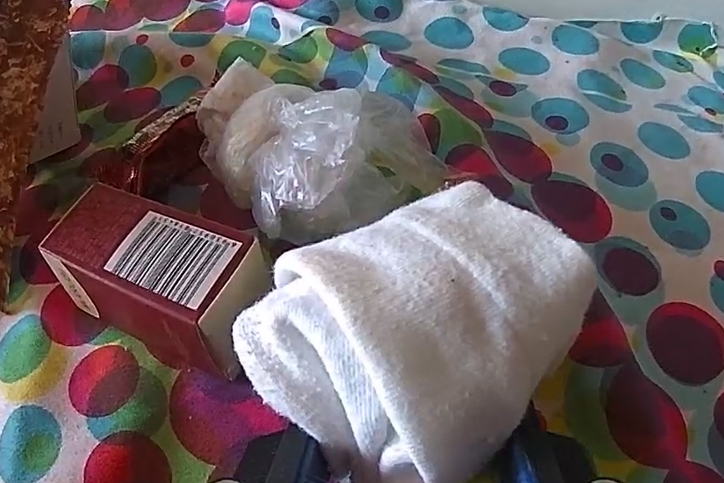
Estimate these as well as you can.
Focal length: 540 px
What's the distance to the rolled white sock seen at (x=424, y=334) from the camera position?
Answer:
3.5in
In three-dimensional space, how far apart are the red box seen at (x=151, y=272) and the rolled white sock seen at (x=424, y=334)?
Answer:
2.8in
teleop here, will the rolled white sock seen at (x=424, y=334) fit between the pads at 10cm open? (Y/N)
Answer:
Y
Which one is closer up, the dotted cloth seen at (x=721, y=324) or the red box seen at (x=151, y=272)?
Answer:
The red box
